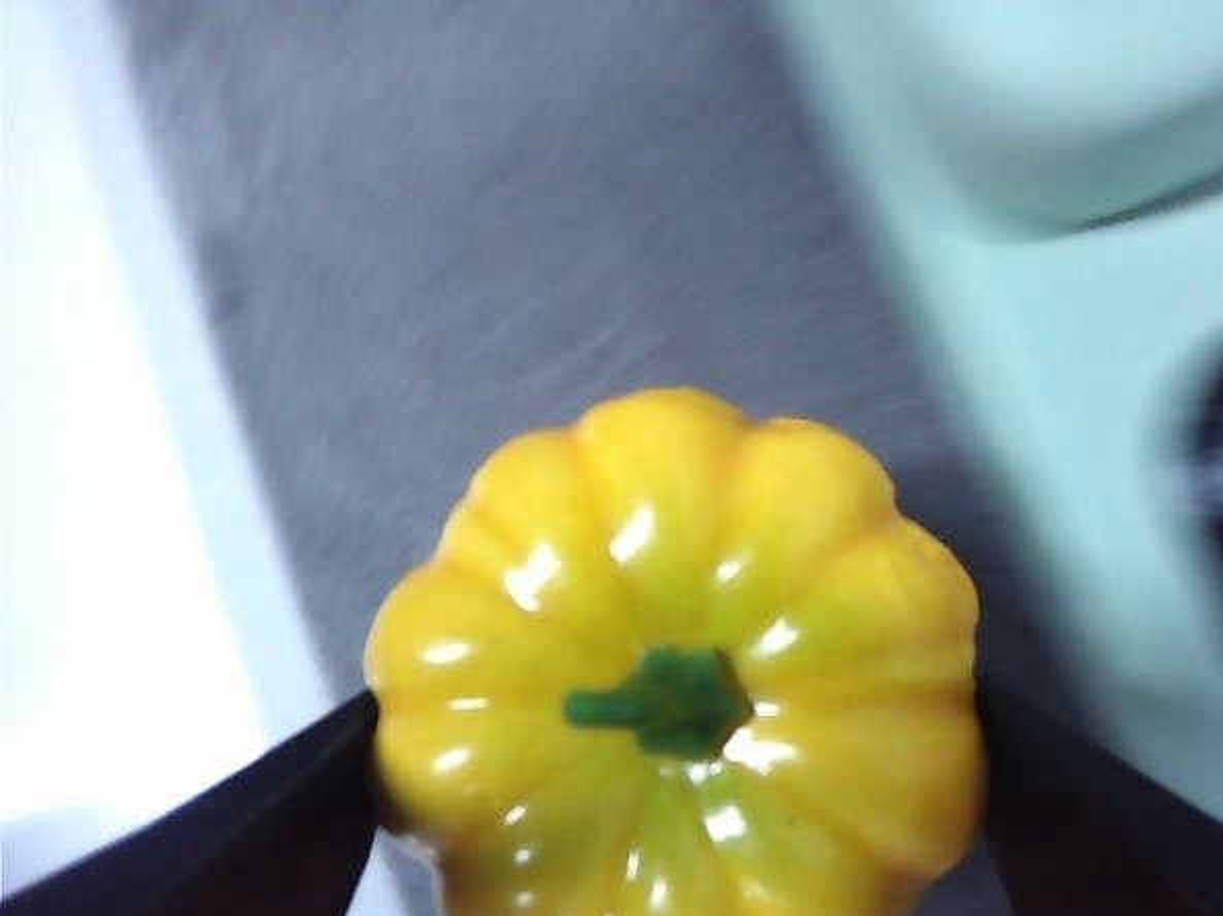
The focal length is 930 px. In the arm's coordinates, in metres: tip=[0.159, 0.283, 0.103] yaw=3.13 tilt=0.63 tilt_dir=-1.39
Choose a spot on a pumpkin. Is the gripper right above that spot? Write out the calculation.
Pumpkin: pixel (679, 692)
Where the gripper would land: (683, 715)
Offset right in the image ≈ 0.003 m
Offset up in the image ≈ 0.002 m
Image right, in the arm's axes = (cos(yaw), sin(yaw)) = (cos(3.13), sin(3.13)) = (-1.000, 0.012)
Image up, in the arm's axes = (-sin(yaw), cos(yaw)) = (-0.012, -1.000)
Move = offset right · image right + offset up · image up = 0.003 · (-1.000, 0.012) + 0.002 · (-0.012, -1.000) = (-0.003, -0.002) m
Goal = tip + move = (0.159, 0.283) + (-0.003, -0.002) = (0.156, 0.281) m
Distance to move = √((-0.003)² + (-0.002)²) = 0.004 m
Lined up (within 0.02 m)? 0.004 < 0.02, so yes
